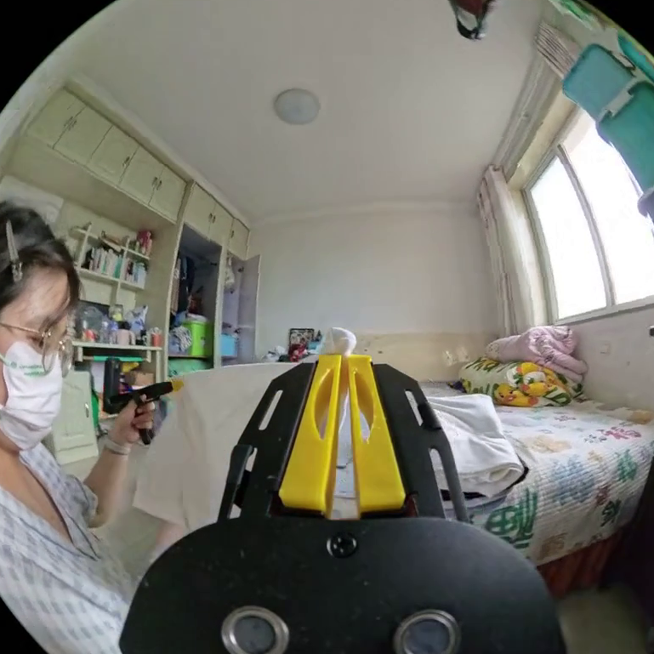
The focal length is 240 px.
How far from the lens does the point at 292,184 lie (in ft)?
10.22

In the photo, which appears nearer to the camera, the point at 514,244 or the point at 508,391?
the point at 508,391

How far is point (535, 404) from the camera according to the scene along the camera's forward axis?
114.7 centimetres

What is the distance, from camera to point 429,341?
2.99 meters

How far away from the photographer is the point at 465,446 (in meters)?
0.45

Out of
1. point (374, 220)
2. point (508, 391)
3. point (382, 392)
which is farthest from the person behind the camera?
point (374, 220)

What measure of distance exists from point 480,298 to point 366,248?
1737mm

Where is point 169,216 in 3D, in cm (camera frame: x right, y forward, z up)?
(-190.7, 245.7, 138.5)

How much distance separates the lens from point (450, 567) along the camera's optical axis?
0.03 m

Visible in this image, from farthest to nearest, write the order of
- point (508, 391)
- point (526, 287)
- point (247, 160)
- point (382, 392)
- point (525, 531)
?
point (247, 160), point (526, 287), point (508, 391), point (525, 531), point (382, 392)

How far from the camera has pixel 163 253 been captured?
254.9 centimetres

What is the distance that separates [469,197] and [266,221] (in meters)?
3.25

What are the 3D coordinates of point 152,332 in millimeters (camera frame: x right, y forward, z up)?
(-1933, 2298, 5)

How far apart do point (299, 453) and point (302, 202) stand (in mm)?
4010

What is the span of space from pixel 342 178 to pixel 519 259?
2.41 metres

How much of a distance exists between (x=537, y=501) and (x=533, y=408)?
1.10 metres

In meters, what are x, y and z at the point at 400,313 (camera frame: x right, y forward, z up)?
(0.979, 3.114, 0.195)

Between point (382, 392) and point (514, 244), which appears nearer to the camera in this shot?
point (382, 392)

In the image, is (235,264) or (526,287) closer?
(526,287)

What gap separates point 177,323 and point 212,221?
1.49m

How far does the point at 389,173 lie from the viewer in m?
2.80

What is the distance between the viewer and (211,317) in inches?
121.76

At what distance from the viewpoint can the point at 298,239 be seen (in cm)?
368.3
